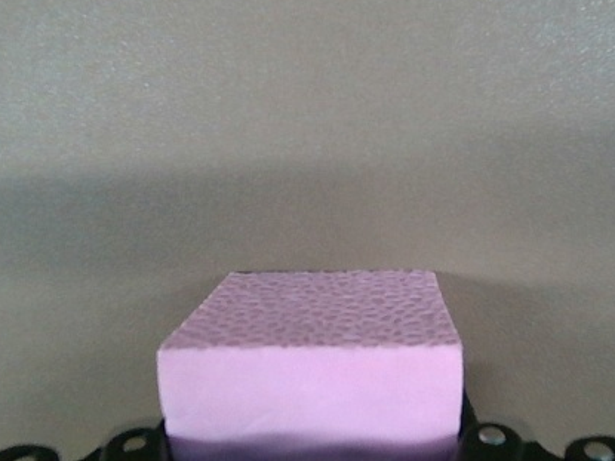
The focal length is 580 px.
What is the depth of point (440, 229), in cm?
16.5
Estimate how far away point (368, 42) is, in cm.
16.0
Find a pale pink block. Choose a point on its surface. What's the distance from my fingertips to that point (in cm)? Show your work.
Where the fingertips would meet: pixel (328, 378), depth: about 16.4 cm
Pale pink block: pixel (335, 356), depth: about 10.7 cm
Ahead = object depth - fingertip depth = 10.7 - 16.4 = -5.7 cm
Right of the fingertips: about 0.5 cm
Down from the fingertips: about -2.5 cm
Straight-line distance = sqrt(ahead^2 + right^2 + down^2) = sqrt((-5.7)^2 + 0.5^2 + (-2.5)^2) = 6.2 cm
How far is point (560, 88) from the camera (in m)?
0.159
